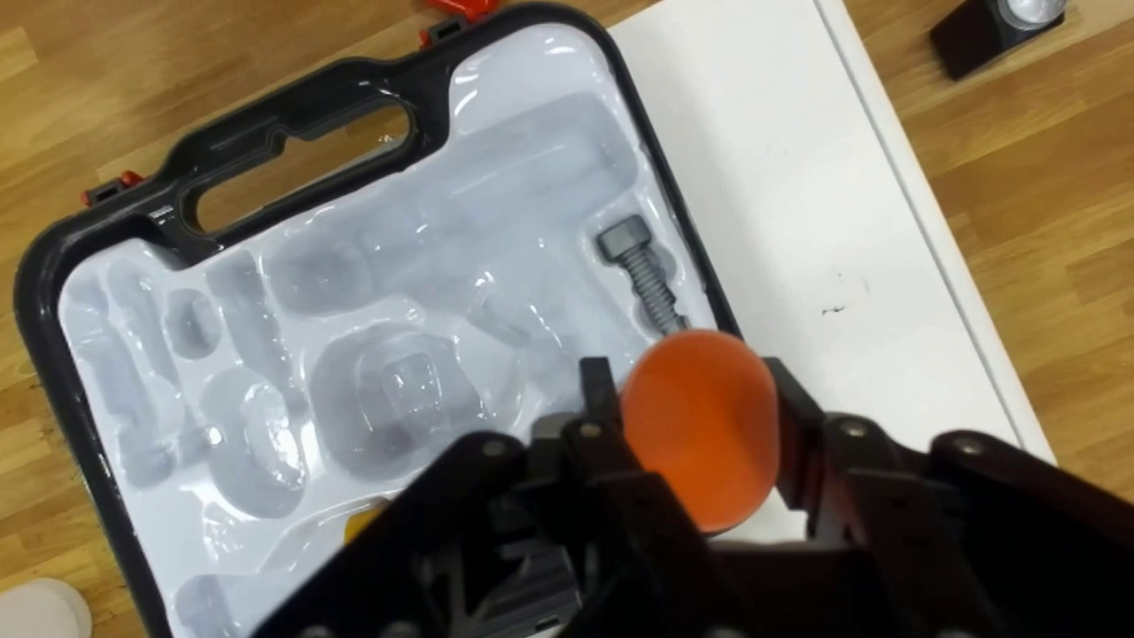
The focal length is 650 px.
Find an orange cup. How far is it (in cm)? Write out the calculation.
Location: (699, 433)
Edge pixels: (648, 350), (770, 490)
Apparent span = √((770 − 648)² + (490 − 350)²) = 186 px
Physical span ≈ 4.3 cm
Depth = focal length × physical span / apparent span = 650 × 4.3 / 186 = 15.0 cm
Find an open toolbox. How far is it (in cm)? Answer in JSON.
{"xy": [461, 257], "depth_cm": 29.6}
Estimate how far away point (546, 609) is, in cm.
26.9
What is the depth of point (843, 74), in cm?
29.7
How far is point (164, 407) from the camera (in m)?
0.28
